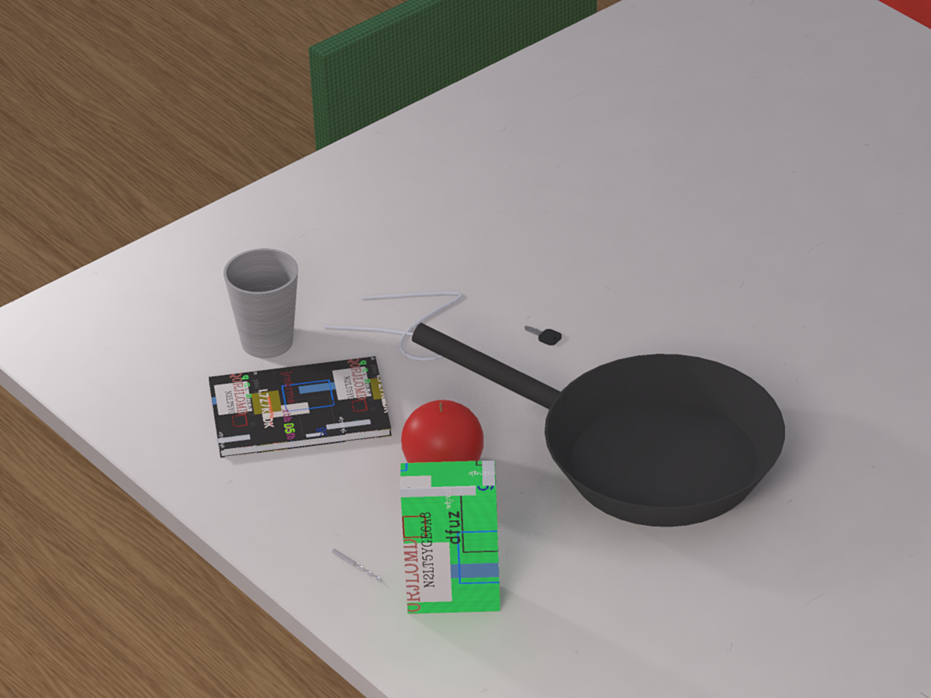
Find the distance between the cup at 263,299 and the box at 450,537. Measure in meters. A rough figure will do. Digits only. 0.4
Give the depth of the cup at 263,299 relative to the camera. Measure in meters. A rough figure will do. Digits only. 3.3
Depth check: is the book at 299,406 in front of the spot at 131,84 from the camera's point of view? True or false? True.
Tell me whether the box at 450,537 is closer to the camera than the spot at 254,174. True or false? True.
what is distance of the spot at 21,488 to the camera
Measure in meters. A rough figure will do. Digits only. 4.6
Range to the spot at 660,443? Measure in meters. A rough figure will do. Digits only. 3.2
I want to know how far the spot at 623,397 is from the camera. Measure in meters. A rough figure will do. Digits only. 3.2
